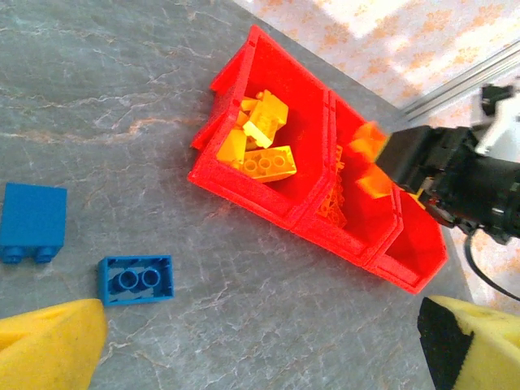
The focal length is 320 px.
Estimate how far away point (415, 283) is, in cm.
43.1
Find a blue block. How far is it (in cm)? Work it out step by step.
Pixel: (128, 279)
Edge pixels: (99, 281), (172, 279)
Apparent size = √((172 - 99)² + (281 - 279)²) = 73 px
Real size ≈ 5.0 cm
Depth = focal length × real size / apparent size = 320 × 5.0 / 73 = 21.9 cm
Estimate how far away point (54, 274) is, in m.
0.21
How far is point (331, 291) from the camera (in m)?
0.38
